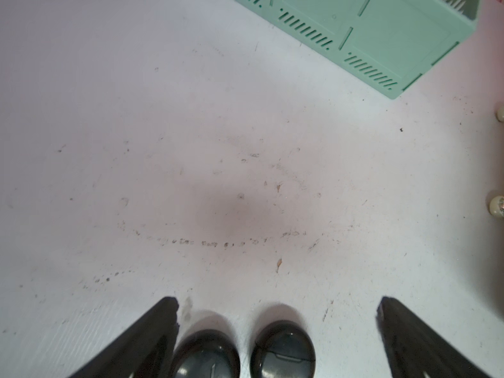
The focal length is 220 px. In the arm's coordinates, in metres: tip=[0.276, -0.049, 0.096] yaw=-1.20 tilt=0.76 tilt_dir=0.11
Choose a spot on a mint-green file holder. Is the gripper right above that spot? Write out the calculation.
Mint-green file holder: at (386, 40)
Going straight down, the gripper lands at: (253, 282)
Error right in the image ≈ 0.109 m
Error up in the image ≈ 0.199 m
Image right, in the arm's axes = (cos(yaw), sin(yaw)) = (cos(-1.20), sin(-1.20)) = (0.362, -0.932)
Image up, in the arm's axes = (-sin(yaw), cos(yaw)) = (0.932, 0.362)
Move = error right · image right + error up · image up = 0.109 · (0.362, -0.932) + 0.199 · (0.932, 0.362) = (0.225, -0.030) m
New position = tip + move = (0.276, -0.049) + (0.225, -0.030) = (0.501, -0.079) m
Distance to move = √(0.225² + (-0.030)²) = 0.227 m
Lined up (within 0.02 m)? 0.227 ≥ 0.02, so no
